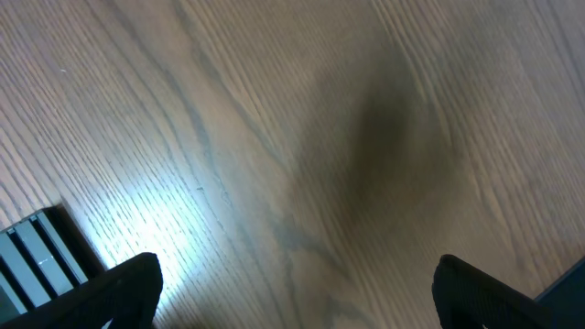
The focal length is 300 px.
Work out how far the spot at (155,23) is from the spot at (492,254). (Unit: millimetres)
456 millimetres.
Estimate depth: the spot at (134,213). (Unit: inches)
11.5 inches.
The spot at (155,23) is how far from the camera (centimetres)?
30.2 centimetres.
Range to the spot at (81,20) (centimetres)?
29.1 centimetres.
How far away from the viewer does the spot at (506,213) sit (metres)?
0.354 metres.
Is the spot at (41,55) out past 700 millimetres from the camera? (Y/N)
N.
